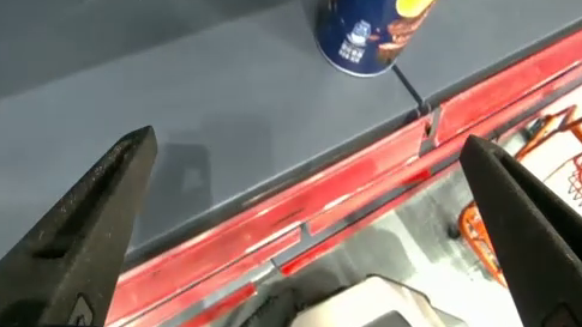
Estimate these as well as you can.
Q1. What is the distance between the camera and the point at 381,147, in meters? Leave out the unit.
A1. 0.291

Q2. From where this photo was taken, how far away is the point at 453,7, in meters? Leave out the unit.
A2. 0.362

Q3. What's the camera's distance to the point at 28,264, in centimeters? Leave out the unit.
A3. 7.2

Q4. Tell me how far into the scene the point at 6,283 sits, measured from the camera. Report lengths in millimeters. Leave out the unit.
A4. 68

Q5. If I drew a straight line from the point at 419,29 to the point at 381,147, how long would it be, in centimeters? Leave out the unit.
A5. 12.2

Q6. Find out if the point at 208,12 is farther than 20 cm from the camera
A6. yes

